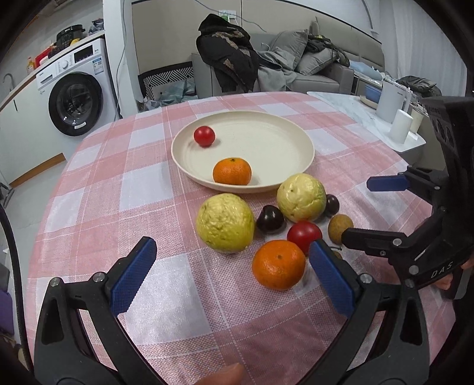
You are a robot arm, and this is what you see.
<question>If both were identical tools, which would look larger to this wrist camera, the cherry tomato seen at (204, 135) or the yellow-green fruit seen at (224, 221)?</question>
<answer>the yellow-green fruit</answer>
<question>If the camera may only move in a straight line, which of the cherry tomato seen at (204, 135) or the yellow-green fruit seen at (224, 221) is the longer trip to bump?</question>
<answer>the cherry tomato</answer>
